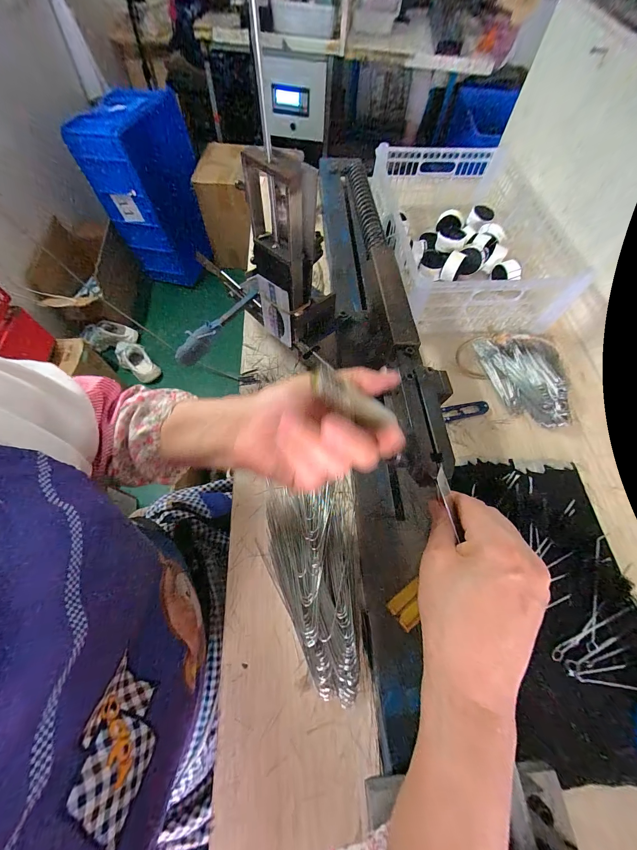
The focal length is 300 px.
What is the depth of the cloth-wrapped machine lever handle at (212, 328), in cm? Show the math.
Endpoints: (252, 280), (179, 363)
Actual size ≈ 15.8 cm
Size in the image = √((252 - 179)² + (363 - 280)²) = 111 px
Depth = focal length · actual size / size in the image = 300 · 15.8 / 111 = 42.7 cm
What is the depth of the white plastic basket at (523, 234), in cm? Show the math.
Endpoints: (399, 271), (590, 271)
Actual size ≈ 36.4 cm
Size in the image = 590 - 399 = 191 px
Depth = focal length · actual size / size in the image = 300 · 36.4 / 191 = 57.2 cm
